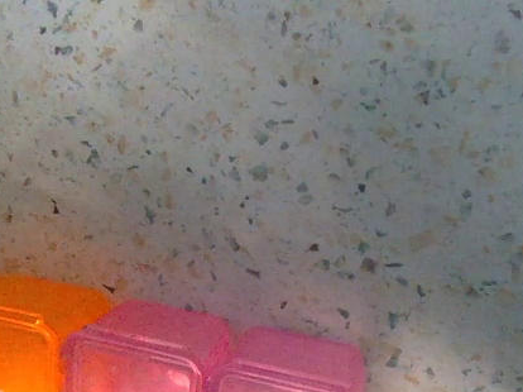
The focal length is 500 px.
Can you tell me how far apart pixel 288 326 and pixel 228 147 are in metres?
0.040

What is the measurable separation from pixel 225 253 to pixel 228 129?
0.026 meters

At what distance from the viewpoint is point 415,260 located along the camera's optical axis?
9.7 centimetres

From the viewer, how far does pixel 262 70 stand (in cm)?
9.9

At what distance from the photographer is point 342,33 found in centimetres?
9.4

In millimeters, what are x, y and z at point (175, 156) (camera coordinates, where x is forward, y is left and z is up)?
(105, 18, 8)

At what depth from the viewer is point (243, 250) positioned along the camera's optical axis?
0.105 m

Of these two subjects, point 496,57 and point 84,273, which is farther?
point 84,273

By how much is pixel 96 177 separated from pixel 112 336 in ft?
0.118

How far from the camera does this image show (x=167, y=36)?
0.102 meters

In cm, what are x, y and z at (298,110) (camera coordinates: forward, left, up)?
(9.8, -0.7, 1.6)

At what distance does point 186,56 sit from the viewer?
4.01 inches

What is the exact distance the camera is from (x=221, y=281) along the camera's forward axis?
10.7cm

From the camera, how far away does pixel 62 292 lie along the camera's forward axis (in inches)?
4.33

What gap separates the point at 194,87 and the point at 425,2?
46 millimetres

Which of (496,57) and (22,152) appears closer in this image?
(496,57)

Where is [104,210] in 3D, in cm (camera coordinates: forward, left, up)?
(11.1, 3.4, -0.3)

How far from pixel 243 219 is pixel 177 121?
0.024 m

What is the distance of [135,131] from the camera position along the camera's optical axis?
106mm
